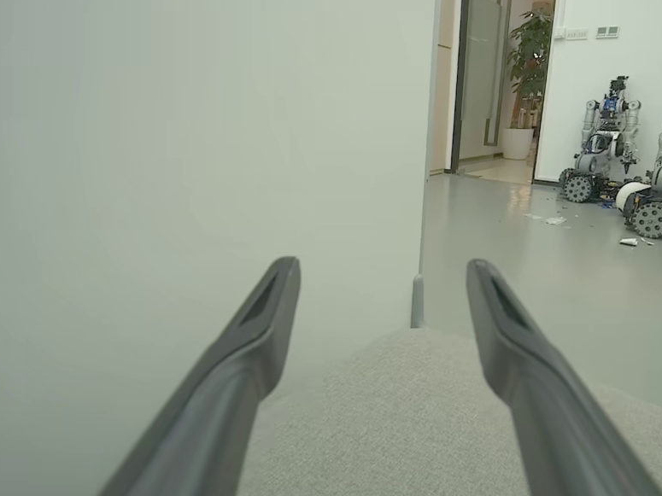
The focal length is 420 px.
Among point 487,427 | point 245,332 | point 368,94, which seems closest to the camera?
point 245,332

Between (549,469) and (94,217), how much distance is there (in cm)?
57.4

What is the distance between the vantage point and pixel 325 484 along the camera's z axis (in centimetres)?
35.4

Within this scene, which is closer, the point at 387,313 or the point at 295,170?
the point at 295,170

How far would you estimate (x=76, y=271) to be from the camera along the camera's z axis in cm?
52.9

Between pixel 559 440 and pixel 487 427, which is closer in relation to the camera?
pixel 559 440

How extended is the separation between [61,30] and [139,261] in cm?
28.1

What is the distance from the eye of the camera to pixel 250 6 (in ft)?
2.016

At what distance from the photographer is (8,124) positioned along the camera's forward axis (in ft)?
1.492

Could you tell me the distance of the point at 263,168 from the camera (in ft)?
2.270

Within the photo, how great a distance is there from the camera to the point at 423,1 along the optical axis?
0.872 meters

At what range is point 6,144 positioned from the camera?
0.457m

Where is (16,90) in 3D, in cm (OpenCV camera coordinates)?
(-32.6, -16.4, 45.3)

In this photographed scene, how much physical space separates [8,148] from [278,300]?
19.89 inches

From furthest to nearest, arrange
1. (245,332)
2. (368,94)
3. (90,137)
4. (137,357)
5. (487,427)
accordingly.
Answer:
(368,94) > (137,357) > (90,137) > (487,427) > (245,332)

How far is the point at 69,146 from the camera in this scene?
0.498m

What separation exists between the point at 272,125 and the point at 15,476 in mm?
585

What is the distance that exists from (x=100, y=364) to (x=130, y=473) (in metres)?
0.595

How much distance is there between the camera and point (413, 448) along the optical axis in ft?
1.289

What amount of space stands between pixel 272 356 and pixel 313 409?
1.326 ft

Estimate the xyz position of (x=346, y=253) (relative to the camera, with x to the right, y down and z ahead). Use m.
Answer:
(0.035, 0.013, 0.882)

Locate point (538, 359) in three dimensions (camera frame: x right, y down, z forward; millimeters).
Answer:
(38, 21, 73)

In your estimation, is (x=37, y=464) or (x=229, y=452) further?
(x=37, y=464)
